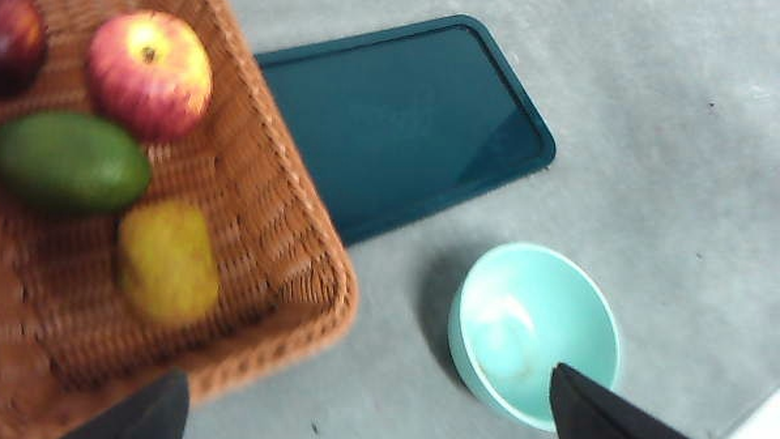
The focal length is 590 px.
Ranking the objects by how close they appear to the image's bottom edge, closest first, does the red-and-yellow apple rank above the green fruit @ <65, 163>? no
Hit the red-and-yellow apple from its left side, as seen in the image: would it move toward the picture's middle? yes
If the image were displayed upside down on a monitor, which of the green fruit @ <65, 163> or the red-and-yellow apple would a viewer see further down the screen? the red-and-yellow apple
Is the horizontal gap from the red-and-yellow apple to the right edge bigger than half the image width? yes
